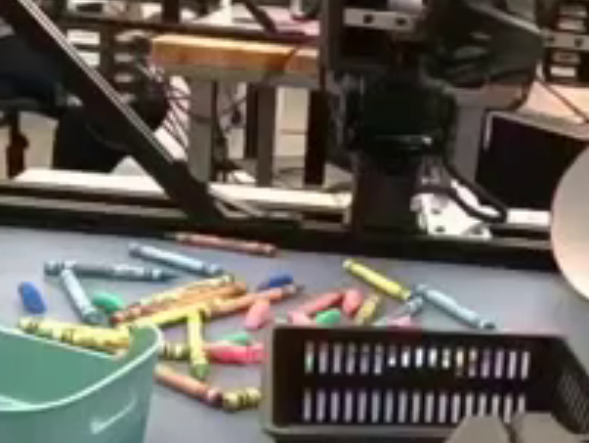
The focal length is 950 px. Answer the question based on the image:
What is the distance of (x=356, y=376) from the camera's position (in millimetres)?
461

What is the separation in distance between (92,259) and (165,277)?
2.69 inches

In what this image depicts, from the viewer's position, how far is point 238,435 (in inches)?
18.10

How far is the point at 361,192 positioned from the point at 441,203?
100 millimetres

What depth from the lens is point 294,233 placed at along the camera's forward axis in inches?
29.92

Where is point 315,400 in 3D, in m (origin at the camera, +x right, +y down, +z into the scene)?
(0.011, 0.088, 0.464)

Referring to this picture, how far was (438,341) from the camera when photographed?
45.7 centimetres

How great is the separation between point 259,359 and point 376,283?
15.7 cm

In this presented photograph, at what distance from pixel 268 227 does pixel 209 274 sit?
0.096 meters

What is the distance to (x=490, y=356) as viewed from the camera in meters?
0.457

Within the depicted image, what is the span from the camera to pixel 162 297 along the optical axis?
61.9cm

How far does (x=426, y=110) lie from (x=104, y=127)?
0.267m

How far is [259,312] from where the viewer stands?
61.6 centimetres

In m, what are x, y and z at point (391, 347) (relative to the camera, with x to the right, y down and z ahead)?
(0.049, 0.063, 0.474)

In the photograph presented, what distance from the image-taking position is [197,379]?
51.6cm

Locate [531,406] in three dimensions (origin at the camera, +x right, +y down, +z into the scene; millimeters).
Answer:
(119, 92, 461)

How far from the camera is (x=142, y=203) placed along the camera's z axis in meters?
0.813
